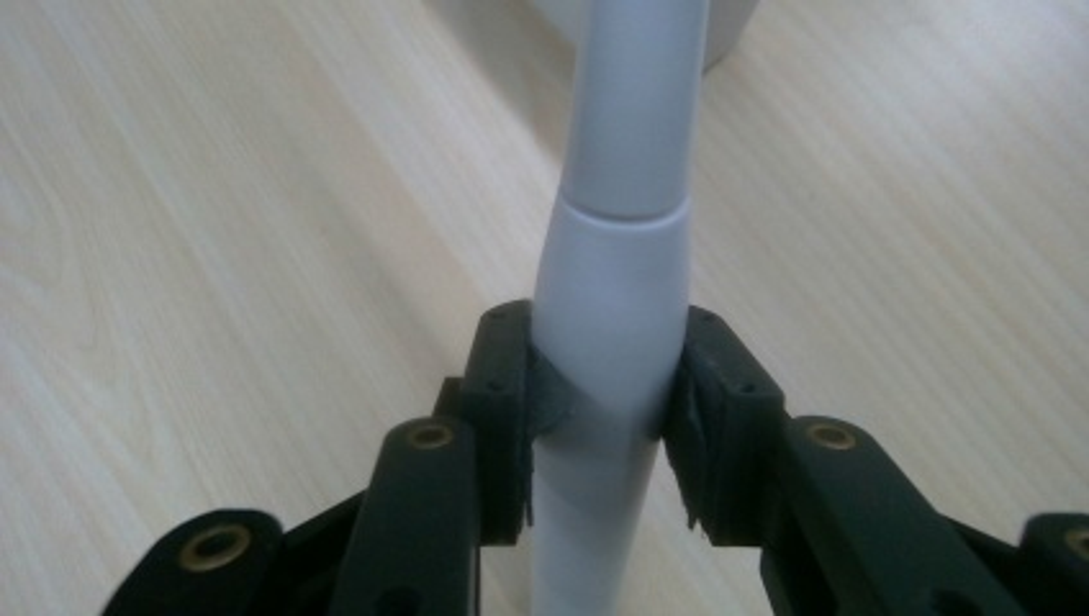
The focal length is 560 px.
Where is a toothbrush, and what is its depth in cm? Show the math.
Location: (609, 299)
Opposite edges: (536, 302), (685, 312)
Size in pixels = sqrt((685 - 536)^2 + (312 - 302)^2) = 149 px
Physical size: about 2.2 cm
Distance = focal length * physical size / size in pixels = 560 * 2.2 / 149 = 8.3 cm
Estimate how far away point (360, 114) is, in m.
0.226
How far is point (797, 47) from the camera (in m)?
0.239
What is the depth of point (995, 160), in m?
0.230
